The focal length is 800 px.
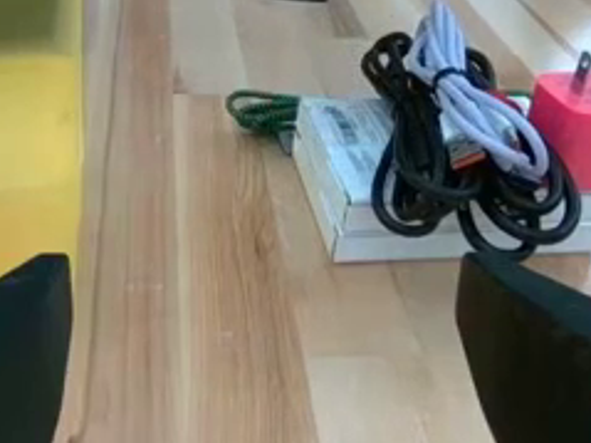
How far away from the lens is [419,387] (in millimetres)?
294

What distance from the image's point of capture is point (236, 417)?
0.901 ft

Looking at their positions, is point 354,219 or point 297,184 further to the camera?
point 297,184

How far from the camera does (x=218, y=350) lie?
0.977ft

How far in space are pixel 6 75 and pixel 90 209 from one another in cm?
15.0

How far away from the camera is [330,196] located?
13.71 inches

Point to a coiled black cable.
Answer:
(414, 147)

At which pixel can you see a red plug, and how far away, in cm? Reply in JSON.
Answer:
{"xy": [584, 124], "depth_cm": 32.2}

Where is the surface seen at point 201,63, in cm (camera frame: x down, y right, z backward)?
(-9.9, -5.9, -49.2)

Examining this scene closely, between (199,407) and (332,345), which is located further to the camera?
(332,345)

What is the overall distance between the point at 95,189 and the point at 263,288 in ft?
0.33

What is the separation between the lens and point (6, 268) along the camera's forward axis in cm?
27.2

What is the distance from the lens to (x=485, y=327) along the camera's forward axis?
10.3cm

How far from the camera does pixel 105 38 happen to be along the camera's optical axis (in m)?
0.51

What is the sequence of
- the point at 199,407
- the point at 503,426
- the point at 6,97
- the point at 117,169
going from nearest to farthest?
the point at 503,426 < the point at 199,407 < the point at 117,169 < the point at 6,97

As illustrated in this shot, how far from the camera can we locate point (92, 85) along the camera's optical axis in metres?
0.46

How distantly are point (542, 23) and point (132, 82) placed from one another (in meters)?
0.31

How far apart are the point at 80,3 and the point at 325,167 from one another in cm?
18.4

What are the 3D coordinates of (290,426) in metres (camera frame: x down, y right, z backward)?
(0.067, -0.003, -0.274)
